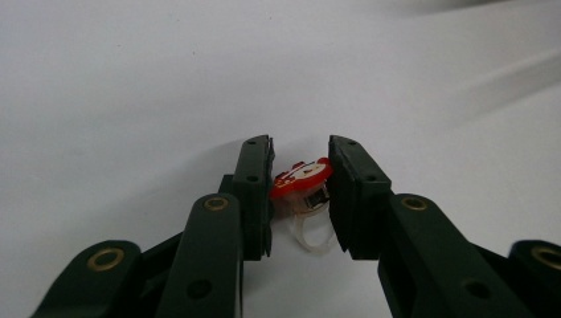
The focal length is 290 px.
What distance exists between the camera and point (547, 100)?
0.618 feet

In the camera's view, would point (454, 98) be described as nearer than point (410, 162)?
No

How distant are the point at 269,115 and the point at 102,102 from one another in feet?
0.202

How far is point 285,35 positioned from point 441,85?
0.093 m

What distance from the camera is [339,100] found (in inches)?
5.31

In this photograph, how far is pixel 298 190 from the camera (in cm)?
8.8

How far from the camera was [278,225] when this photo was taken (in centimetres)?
10.8

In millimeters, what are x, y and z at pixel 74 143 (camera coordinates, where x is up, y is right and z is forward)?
(5, -68, 95)

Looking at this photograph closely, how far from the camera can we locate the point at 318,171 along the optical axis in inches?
3.49

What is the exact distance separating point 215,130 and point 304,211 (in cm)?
4.7

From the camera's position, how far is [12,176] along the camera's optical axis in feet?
0.284

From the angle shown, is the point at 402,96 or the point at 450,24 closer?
the point at 402,96

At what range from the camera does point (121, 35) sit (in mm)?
111

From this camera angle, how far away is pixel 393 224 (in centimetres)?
6.8

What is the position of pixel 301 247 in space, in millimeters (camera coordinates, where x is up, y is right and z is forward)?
(-33, 8, 108)

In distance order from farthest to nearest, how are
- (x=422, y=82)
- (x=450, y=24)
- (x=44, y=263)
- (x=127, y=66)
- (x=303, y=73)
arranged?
(x=450, y=24)
(x=422, y=82)
(x=303, y=73)
(x=127, y=66)
(x=44, y=263)

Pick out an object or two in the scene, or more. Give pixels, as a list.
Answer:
- small toy ring [301,180]

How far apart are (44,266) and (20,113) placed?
0.163ft
